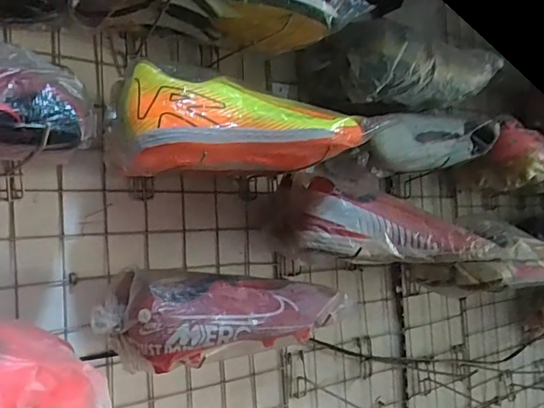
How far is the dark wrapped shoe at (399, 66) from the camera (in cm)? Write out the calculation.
Edge pixels: (295, 72), (503, 59)
True size across the line of sight ≈ 30.6 cm
Size in pixels = √((503 − 295)² + (72 − 59)²) = 208 px
Focal length ≈ 480 px
Distance = focal length × true size ÷ size in pixels = 480 × 30.6 ÷ 208 = 70.6 cm
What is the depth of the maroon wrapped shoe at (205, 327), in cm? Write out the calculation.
Edge pixels: (95, 306), (344, 315)
True size across the line of sight ≈ 27.0 cm
Size in pixels = √((344 − 95)² + (315 − 306)²) = 249 px
Distance = focal length × true size ÷ size in pixels = 480 × 27.0 ÷ 249 = 52.0 cm
